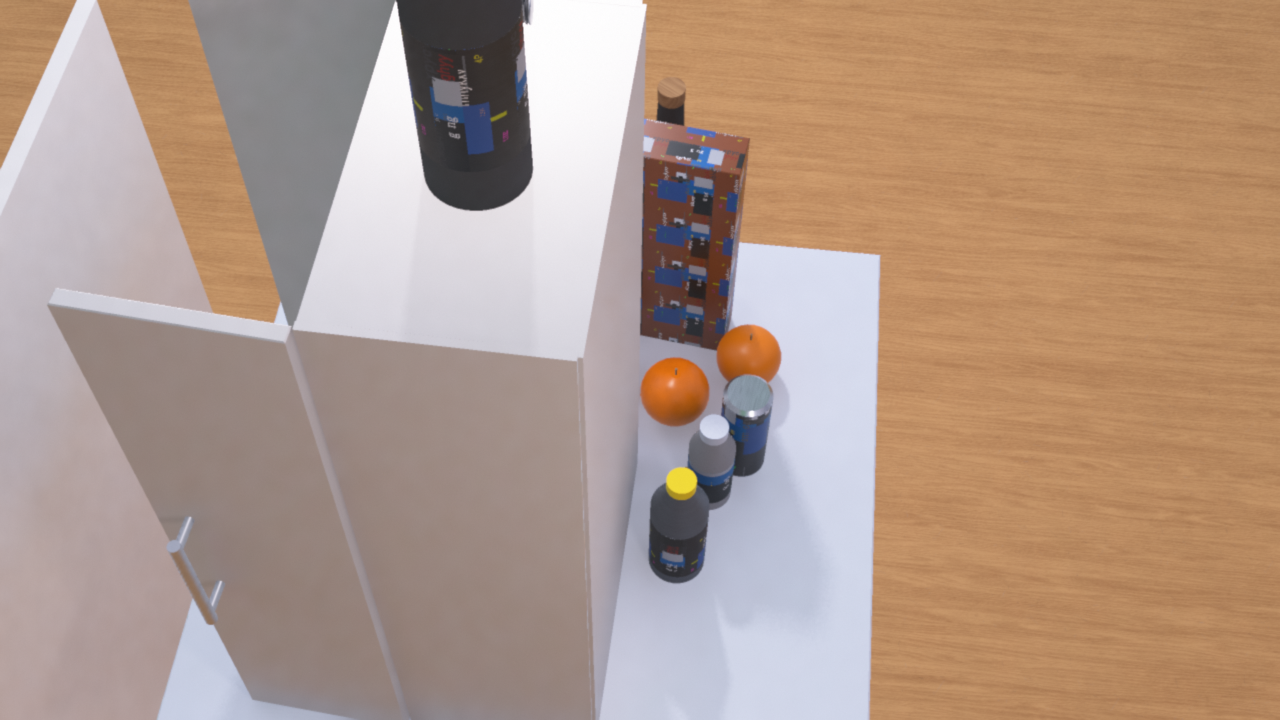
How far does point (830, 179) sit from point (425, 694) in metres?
1.596

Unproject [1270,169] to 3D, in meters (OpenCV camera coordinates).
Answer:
(1.172, -0.354, 2.854)

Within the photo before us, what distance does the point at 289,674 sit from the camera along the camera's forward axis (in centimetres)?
147.4

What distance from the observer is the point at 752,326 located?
174.9 centimetres

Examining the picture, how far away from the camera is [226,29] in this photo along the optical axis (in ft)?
3.920

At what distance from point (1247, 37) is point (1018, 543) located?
1283 mm

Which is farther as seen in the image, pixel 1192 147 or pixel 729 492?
pixel 1192 147

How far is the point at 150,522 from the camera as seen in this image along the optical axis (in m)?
2.003

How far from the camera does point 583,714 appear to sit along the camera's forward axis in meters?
1.475

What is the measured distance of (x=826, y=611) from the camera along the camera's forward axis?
161.9cm

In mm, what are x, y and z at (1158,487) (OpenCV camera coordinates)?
(834, 205, 2469)

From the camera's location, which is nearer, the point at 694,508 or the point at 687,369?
the point at 694,508

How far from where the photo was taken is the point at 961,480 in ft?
8.112

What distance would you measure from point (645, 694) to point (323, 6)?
2.507ft

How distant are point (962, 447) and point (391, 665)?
1326mm

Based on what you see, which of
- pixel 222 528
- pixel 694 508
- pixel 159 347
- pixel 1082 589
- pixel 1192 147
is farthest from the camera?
pixel 1192 147

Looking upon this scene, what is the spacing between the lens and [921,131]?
2898 mm

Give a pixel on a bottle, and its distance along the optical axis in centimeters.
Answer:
(678, 527), 153.6 centimeters
